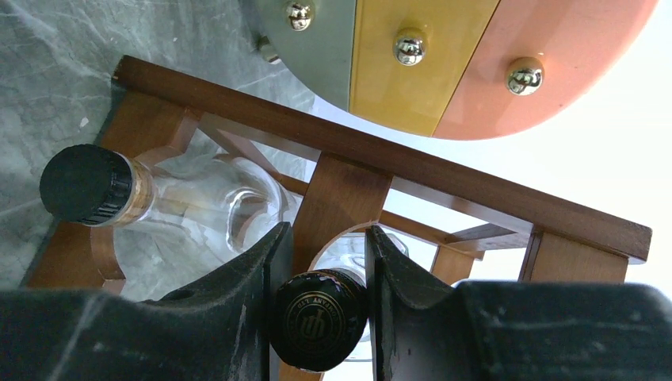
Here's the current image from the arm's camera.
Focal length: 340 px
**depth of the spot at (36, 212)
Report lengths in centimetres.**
15.8 centimetres

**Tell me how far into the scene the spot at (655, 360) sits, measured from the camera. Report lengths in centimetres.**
2.9 centimetres

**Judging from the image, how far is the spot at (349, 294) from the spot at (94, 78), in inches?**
6.3 inches

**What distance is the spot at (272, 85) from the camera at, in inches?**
14.3 inches

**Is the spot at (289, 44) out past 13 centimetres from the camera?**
yes

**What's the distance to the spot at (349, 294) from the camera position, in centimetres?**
10.4 centimetres

